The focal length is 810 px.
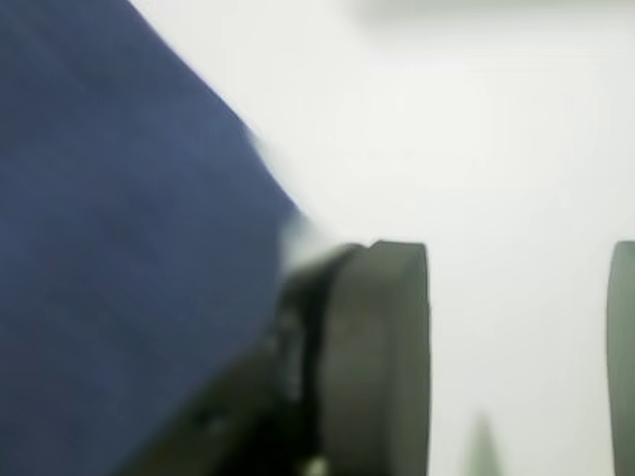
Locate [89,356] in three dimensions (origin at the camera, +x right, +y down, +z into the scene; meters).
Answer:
(-0.049, 0.028, 0.204)

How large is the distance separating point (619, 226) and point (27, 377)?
157mm

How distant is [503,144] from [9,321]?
0.421ft

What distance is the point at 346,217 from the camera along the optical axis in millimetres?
219

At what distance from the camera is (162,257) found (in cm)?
21.0

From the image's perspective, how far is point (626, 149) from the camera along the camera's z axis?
0.239m

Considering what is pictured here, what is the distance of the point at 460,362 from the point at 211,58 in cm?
9.7

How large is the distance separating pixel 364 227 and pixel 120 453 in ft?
0.258

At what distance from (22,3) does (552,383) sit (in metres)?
0.156

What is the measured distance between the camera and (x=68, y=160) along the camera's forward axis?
0.691 ft

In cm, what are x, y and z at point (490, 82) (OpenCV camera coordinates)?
(4.9, -4.4, 23.4)

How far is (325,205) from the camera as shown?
0.219 m

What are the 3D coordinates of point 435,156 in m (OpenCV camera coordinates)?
(0.032, -0.022, 0.227)

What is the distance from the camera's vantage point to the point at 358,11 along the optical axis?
0.229m

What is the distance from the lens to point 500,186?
0.229 m

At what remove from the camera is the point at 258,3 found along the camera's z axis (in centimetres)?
22.4

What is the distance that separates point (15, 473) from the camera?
197mm
